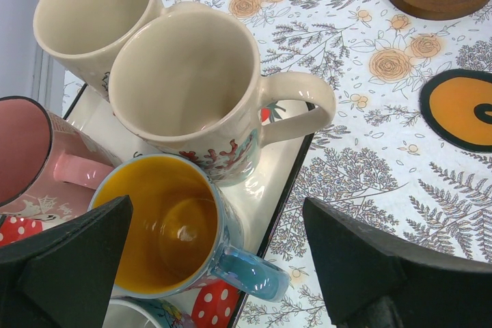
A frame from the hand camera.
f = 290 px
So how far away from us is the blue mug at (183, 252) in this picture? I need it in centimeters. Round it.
Depth: 27 centimeters.
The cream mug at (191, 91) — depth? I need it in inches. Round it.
Its depth is about 10 inches.
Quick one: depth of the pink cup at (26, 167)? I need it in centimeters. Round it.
Depth: 25 centimeters.
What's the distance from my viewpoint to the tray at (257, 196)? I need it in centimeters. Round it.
Approximately 28 centimeters.
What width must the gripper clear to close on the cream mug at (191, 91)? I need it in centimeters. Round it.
Around 8 centimeters across.
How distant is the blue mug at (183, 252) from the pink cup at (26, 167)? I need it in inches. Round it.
Straight line: 6 inches.
